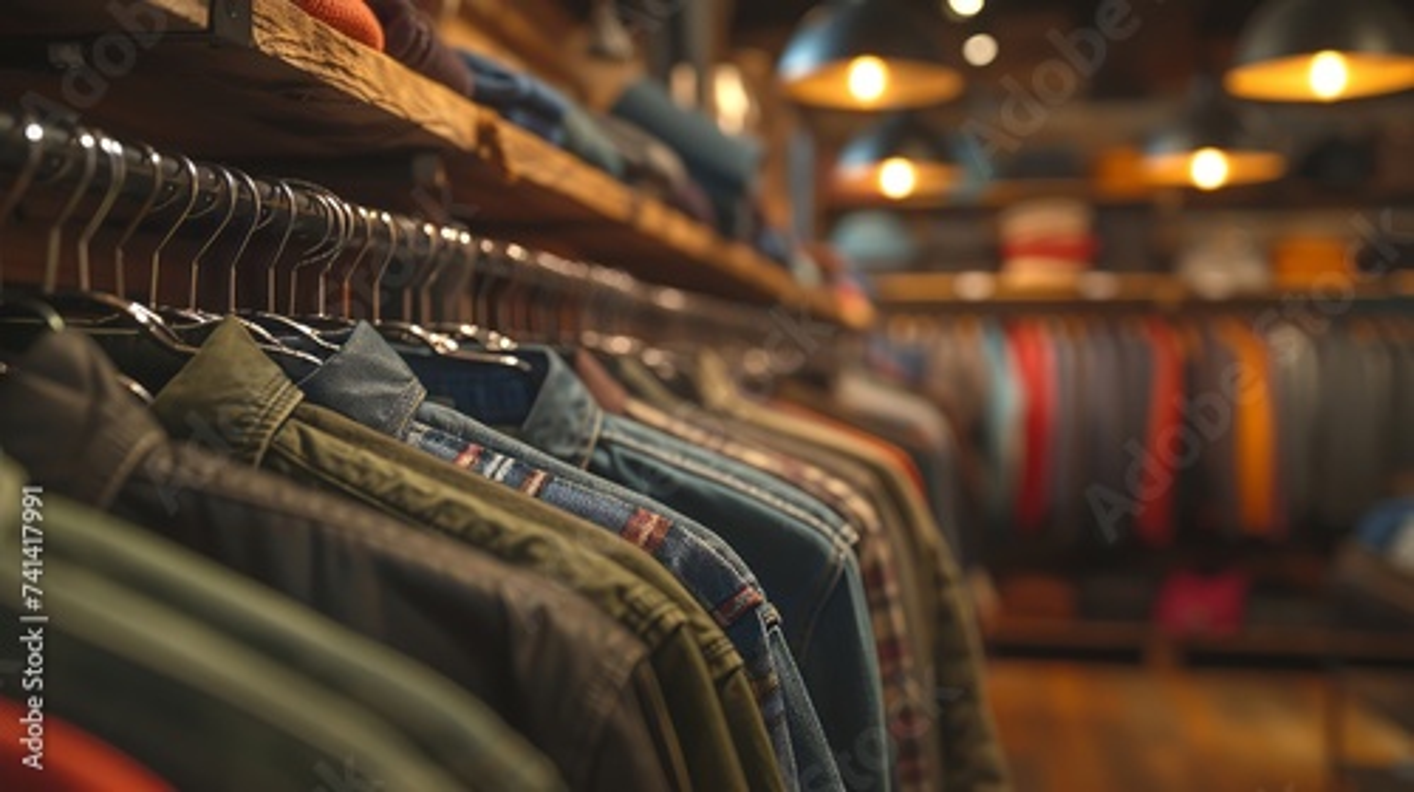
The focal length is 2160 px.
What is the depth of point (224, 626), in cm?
122.2
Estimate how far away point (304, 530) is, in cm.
128.4
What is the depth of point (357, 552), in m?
1.288
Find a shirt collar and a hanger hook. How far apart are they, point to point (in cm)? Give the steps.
Shirt collar: at (227, 397), depth ~ 136.8 cm
Hanger hook: at (69, 210), depth ~ 132.7 cm
Difference across the image ~ 14.5 cm
Depth difference = 136.8 - 132.7 = 4.1 cm
Distance = sqrt(difference across the image**2 + depth difference**2) = sqrt(14.5**2 + 4.1**2) = 15.1 cm
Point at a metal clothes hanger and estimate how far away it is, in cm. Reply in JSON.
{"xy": [270, 318], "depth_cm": 152.9}
